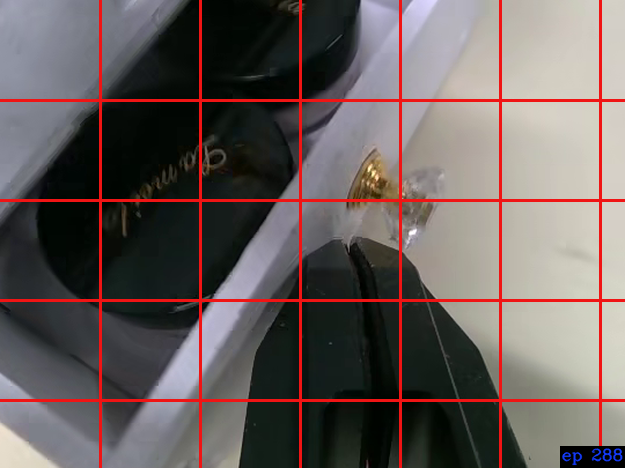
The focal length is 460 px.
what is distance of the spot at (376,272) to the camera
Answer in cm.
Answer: Approx. 7.8 centimeters
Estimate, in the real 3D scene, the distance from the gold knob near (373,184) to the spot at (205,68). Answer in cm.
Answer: Approx. 4.6 centimeters
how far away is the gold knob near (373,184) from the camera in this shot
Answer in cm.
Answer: Approx. 9.4 centimeters
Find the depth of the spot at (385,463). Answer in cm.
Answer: Approx. 6.3 centimeters
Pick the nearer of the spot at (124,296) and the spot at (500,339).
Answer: The spot at (124,296)
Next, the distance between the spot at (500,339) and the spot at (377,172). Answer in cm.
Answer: Approx. 5.3 centimeters
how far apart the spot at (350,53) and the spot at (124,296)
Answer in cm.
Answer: Approx. 7.7 centimeters
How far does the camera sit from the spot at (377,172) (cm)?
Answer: Approx. 9.5 centimeters
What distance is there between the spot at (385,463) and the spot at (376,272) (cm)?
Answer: Approx. 2.9 centimeters
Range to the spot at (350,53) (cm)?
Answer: Approx. 11.3 centimeters
